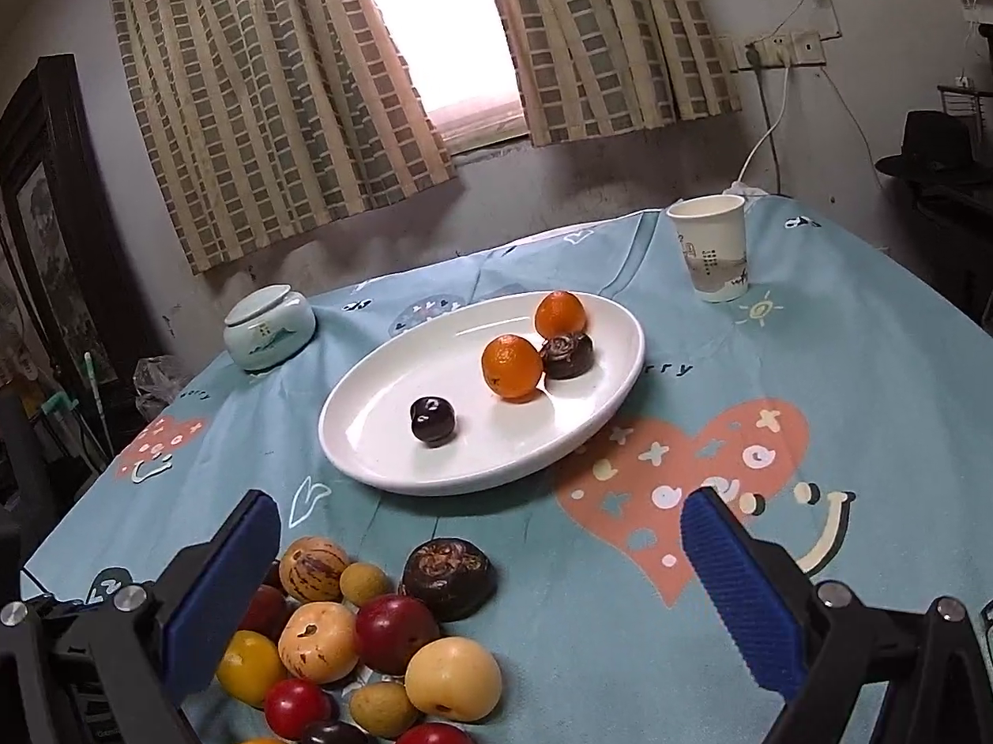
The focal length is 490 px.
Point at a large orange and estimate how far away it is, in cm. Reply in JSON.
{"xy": [509, 362], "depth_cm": 34.3}
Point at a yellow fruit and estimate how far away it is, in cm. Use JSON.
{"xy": [250, 668], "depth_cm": 18.0}
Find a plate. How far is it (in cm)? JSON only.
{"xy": [500, 444], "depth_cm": 32.0}
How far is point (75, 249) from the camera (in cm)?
120.3
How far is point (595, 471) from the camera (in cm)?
27.8
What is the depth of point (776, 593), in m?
0.065
